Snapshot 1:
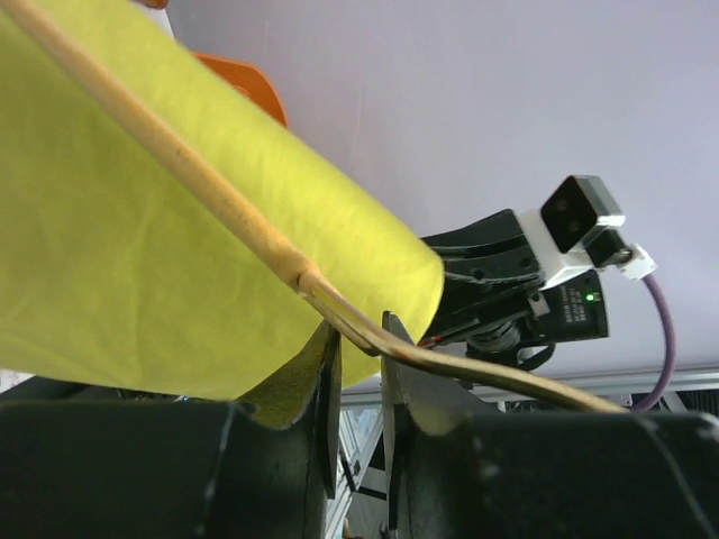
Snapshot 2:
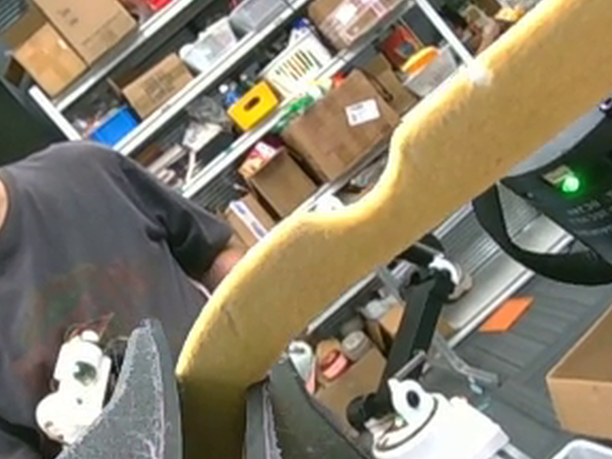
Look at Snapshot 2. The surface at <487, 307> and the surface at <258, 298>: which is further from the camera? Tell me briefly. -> That would be the surface at <487, 307>.
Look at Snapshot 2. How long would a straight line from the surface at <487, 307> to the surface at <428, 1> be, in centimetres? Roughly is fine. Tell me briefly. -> They're about 135cm apart.
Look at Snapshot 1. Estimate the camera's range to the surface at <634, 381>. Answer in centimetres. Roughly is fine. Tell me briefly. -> Depth: 73cm.
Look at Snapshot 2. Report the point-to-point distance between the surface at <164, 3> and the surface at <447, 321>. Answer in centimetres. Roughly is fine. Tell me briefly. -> About 182cm apart.
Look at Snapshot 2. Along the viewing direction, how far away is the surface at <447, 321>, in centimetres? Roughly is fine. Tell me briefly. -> The depth is 372cm.
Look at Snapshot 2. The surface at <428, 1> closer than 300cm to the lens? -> Nope
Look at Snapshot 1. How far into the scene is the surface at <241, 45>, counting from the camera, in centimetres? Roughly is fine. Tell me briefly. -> That's 78cm.
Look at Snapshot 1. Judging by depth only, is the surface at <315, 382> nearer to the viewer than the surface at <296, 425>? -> Nope
